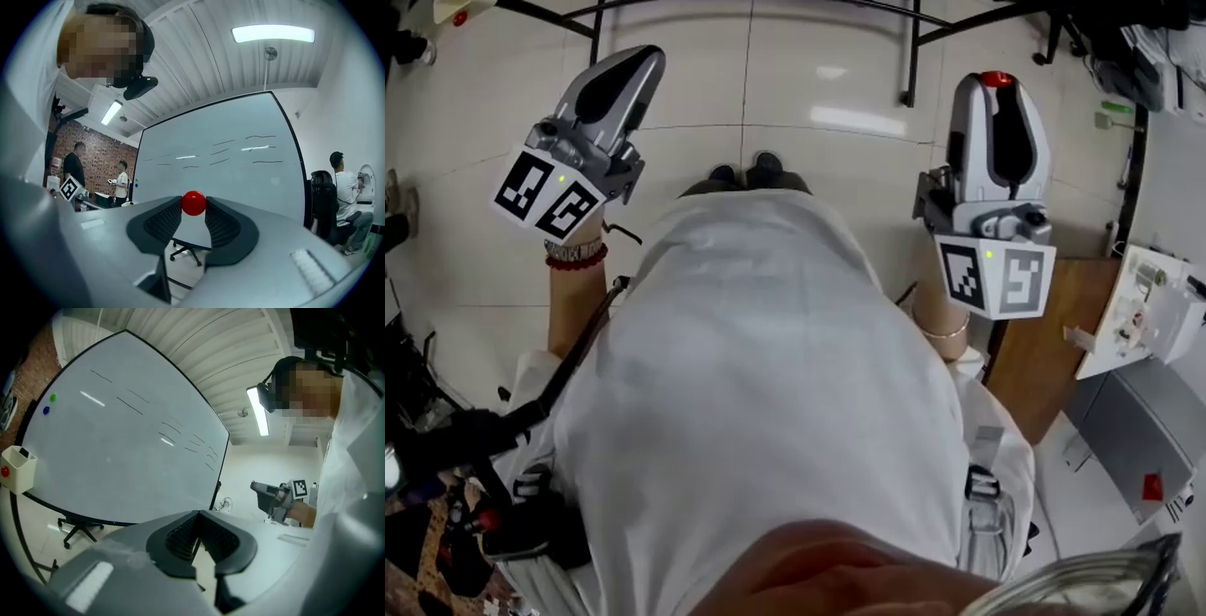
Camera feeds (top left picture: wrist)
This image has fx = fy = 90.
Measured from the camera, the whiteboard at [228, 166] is 446 millimetres away.
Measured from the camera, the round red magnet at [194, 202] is 99 millimetres away.
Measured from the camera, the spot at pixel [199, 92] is 1807 millimetres away.
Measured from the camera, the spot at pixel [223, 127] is 532 millimetres away.
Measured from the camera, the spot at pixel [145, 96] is 1800 millimetres away.
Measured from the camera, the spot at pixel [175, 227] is 87 millimetres away.
